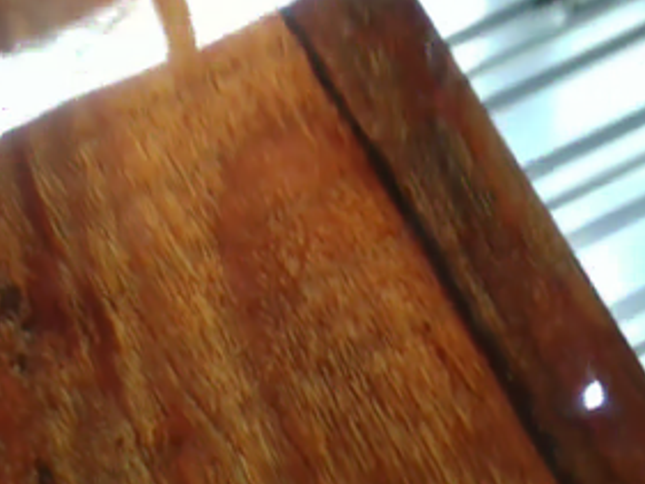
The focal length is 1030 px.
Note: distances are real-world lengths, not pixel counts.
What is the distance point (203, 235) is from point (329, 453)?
121 millimetres

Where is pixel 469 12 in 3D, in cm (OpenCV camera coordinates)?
(7.5, -11.8, 54.5)

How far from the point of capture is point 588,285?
0.507 metres

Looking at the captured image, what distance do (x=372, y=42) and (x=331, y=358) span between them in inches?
6.52

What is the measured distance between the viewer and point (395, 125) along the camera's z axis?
1.722ft

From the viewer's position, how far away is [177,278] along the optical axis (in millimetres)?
498

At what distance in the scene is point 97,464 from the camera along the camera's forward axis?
0.474 m

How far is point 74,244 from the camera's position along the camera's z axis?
500 millimetres

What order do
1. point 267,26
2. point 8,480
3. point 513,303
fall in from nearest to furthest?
point 8,480 < point 513,303 < point 267,26

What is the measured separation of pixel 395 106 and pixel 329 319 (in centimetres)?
11.5

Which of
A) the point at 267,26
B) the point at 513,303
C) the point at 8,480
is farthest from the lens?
the point at 267,26

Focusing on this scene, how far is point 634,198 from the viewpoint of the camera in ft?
1.710

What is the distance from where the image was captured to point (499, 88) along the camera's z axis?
53.4 cm

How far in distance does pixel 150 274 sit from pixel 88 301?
0.107 feet

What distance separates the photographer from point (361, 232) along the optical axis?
1.669 ft

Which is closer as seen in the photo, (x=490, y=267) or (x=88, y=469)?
(x=88, y=469)

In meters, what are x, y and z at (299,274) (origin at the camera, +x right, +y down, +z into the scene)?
(-0.011, 0.016, 0.502)

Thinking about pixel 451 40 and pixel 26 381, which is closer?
pixel 26 381

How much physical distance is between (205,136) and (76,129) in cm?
6.6

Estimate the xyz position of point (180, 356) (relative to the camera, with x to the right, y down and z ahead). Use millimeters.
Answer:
(-68, 55, 488)

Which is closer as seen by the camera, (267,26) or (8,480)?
(8,480)

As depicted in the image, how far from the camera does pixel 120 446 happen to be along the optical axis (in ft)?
1.564
